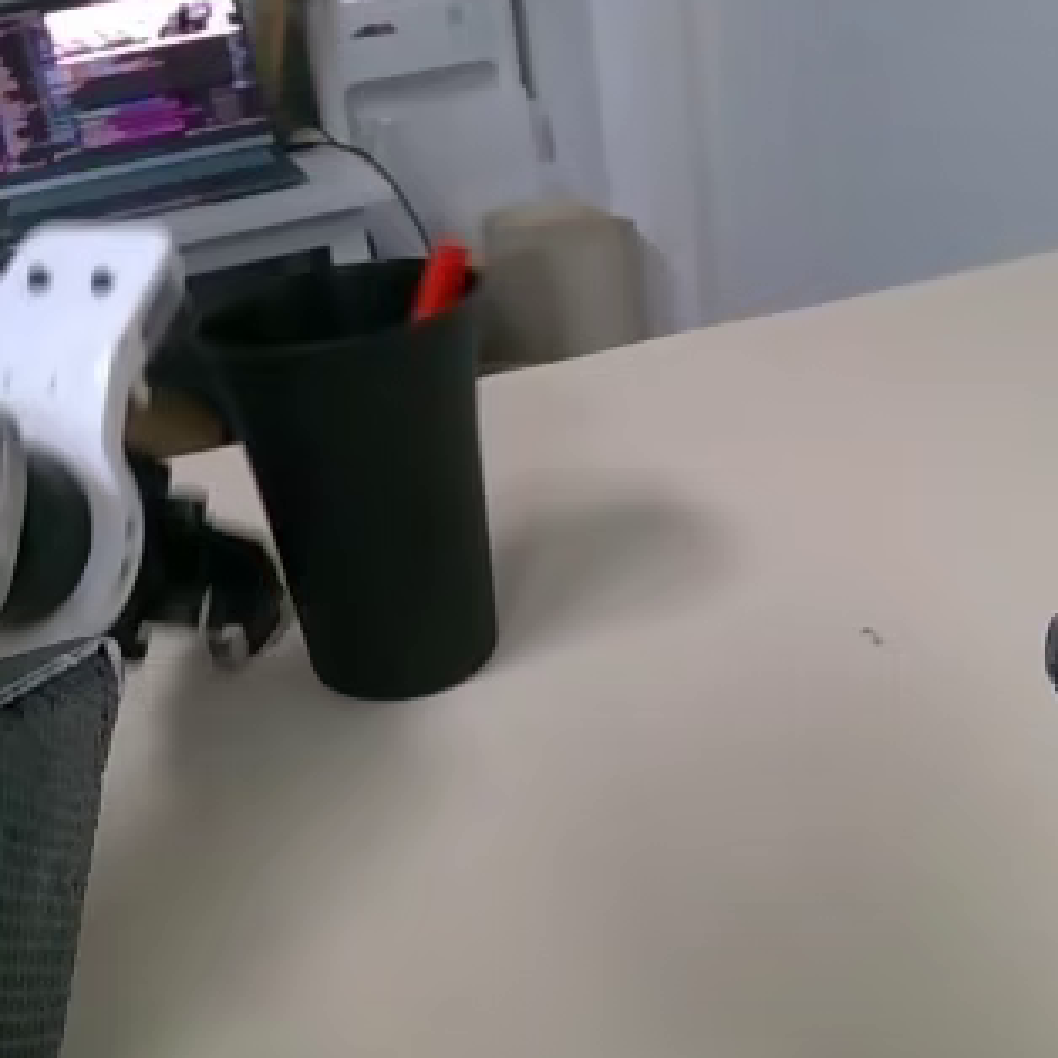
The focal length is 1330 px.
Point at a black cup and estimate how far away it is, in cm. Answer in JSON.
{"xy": [409, 517], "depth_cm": 37.5}
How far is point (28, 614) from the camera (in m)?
0.313
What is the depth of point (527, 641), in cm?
41.6
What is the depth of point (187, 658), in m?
0.439
